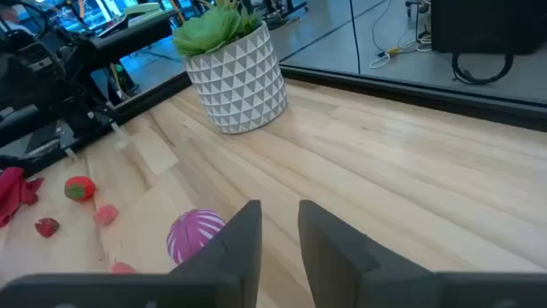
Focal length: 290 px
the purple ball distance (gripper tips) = 164 mm
